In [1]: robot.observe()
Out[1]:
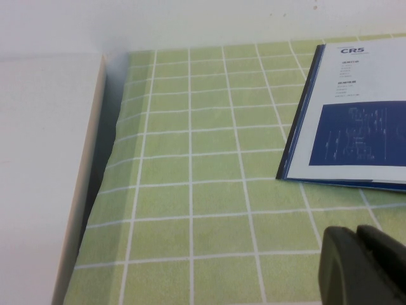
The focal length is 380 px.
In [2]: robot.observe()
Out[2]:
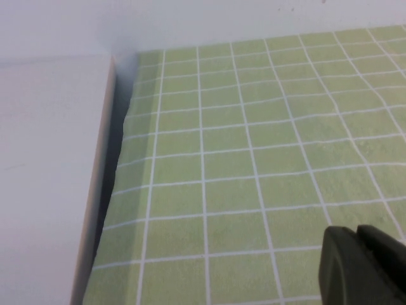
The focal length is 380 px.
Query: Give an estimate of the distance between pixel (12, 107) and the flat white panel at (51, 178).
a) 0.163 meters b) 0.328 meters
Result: a
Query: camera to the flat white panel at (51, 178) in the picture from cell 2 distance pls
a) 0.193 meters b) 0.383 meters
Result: b
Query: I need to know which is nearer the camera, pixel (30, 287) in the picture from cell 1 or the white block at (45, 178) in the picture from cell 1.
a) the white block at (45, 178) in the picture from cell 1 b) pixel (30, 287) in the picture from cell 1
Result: b
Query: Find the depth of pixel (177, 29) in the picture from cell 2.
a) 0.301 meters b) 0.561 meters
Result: b
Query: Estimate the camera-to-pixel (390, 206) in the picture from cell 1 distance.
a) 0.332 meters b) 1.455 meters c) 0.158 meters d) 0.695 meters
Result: a
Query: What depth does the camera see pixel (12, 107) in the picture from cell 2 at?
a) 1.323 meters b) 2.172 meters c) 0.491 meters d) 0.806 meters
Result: c
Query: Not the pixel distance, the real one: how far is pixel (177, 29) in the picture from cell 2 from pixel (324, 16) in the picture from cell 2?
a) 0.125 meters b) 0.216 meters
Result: b
